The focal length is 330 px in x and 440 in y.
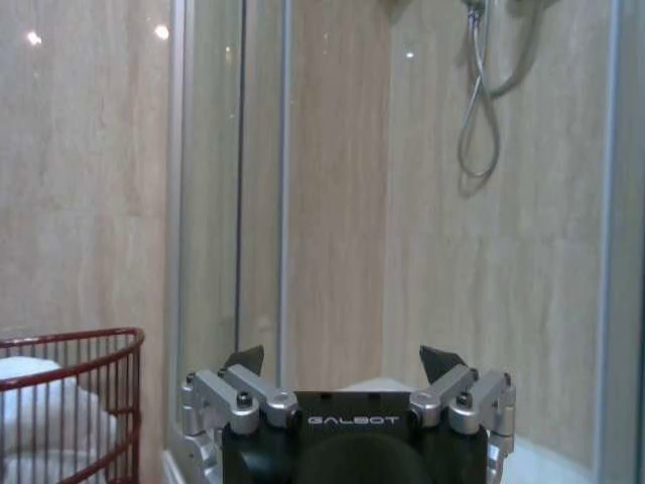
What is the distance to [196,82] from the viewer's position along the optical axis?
806mm

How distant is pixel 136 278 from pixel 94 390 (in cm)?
20.1

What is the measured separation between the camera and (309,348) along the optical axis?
113.0cm

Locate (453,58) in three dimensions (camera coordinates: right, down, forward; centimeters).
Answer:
(44.5, -50.5, 117.2)

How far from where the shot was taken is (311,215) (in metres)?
1.128

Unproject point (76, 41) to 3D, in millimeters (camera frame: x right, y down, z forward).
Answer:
(-556, -340, 720)

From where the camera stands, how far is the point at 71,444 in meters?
0.541

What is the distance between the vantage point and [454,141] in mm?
1158

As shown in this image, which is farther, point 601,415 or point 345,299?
point 345,299

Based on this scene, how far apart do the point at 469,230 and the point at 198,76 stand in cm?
89.1

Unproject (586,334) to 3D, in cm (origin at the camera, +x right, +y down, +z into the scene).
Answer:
(67.5, 17.0, 86.1)

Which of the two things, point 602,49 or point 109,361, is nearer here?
point 109,361

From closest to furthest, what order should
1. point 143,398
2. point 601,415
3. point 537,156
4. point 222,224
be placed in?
point 601,415 < point 222,224 < point 143,398 < point 537,156

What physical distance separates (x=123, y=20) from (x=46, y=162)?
30.1 centimetres

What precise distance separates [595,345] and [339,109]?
36.61 inches

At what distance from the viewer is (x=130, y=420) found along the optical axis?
2.377 feet

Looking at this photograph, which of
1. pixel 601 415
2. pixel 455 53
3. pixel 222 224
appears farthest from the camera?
pixel 455 53

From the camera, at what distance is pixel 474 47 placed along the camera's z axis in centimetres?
110.5

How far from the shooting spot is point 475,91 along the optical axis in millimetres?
1102

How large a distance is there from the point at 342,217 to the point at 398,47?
59.8cm

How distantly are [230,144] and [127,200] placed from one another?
0.328m

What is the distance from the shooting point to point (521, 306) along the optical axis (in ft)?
3.213
